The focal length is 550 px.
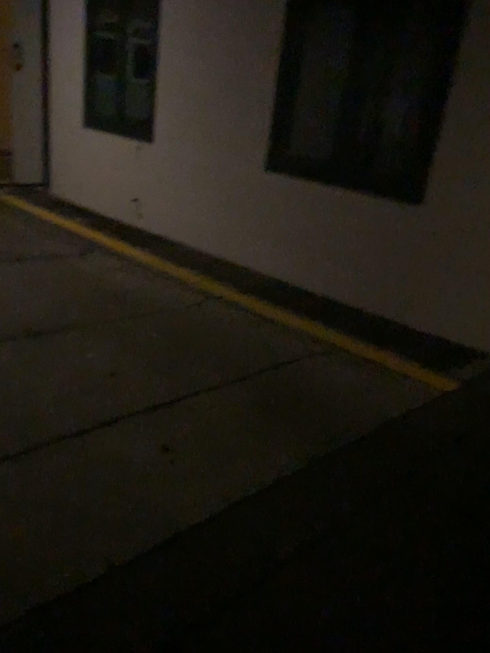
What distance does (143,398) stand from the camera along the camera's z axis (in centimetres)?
271

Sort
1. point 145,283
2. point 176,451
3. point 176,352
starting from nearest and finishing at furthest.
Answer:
point 176,451, point 176,352, point 145,283

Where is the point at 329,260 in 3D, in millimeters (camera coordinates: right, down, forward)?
(693, -481, 4445)

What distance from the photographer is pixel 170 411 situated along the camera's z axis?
8.57 feet

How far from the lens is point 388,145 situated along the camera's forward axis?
385 cm

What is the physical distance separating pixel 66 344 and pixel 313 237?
2.22m

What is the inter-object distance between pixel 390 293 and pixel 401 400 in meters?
1.34

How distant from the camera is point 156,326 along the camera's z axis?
368 centimetres

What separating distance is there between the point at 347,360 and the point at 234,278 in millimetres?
1732

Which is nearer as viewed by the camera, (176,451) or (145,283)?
(176,451)

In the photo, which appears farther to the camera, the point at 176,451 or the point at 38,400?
the point at 38,400

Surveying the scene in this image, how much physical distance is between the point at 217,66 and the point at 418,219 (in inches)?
93.0

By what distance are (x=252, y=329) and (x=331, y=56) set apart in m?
2.19

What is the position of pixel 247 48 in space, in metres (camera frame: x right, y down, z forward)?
(0.03, -2.31, 4.66)

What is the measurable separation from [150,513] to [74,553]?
0.96ft

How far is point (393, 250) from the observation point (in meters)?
4.04

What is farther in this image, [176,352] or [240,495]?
[176,352]

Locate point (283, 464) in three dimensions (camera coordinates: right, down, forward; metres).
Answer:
(0.16, 0.60, 2.28)

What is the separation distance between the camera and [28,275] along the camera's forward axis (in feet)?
14.5

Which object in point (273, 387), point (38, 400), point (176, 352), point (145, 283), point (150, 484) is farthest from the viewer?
point (145, 283)

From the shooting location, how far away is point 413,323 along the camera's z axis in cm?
402

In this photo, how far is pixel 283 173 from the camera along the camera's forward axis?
15.3 ft

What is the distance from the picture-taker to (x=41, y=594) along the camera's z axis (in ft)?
5.07
